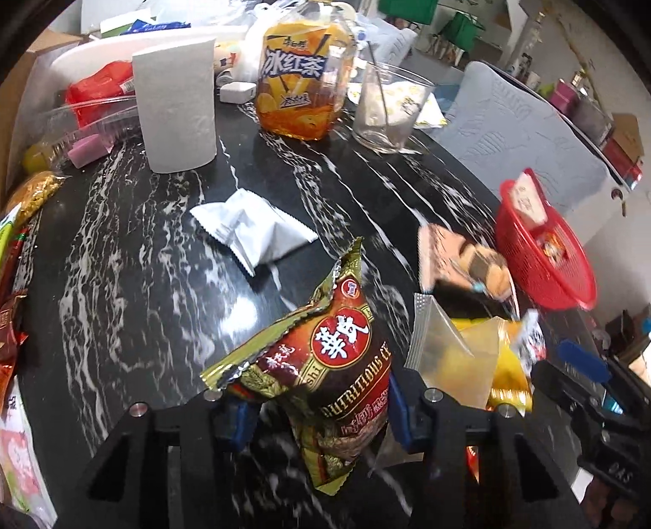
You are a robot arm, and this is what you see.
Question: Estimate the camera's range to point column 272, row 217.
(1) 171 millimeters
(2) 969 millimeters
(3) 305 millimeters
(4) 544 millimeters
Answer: (1) 171 millimeters

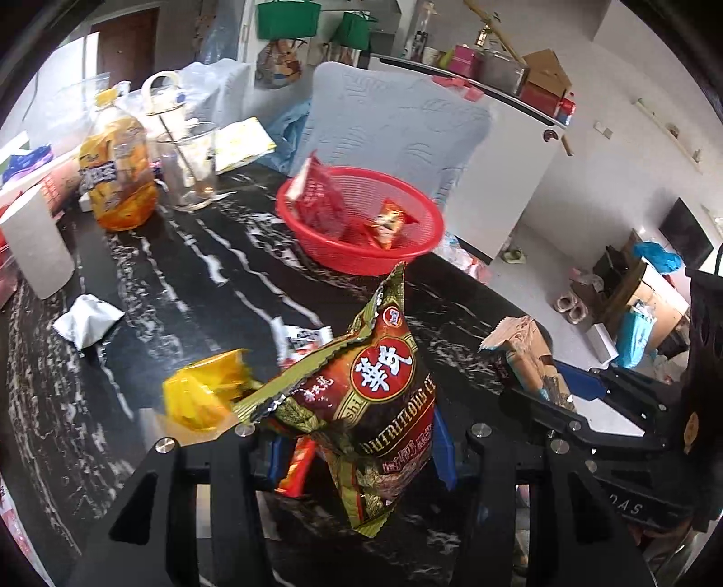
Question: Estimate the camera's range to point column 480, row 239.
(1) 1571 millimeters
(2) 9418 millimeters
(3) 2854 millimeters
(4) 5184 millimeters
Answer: (1) 1571 millimeters

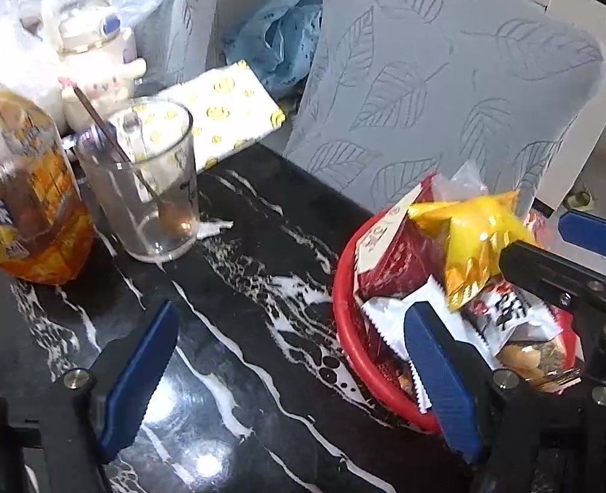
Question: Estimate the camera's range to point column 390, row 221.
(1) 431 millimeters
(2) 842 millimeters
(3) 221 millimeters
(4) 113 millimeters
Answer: (3) 221 millimeters

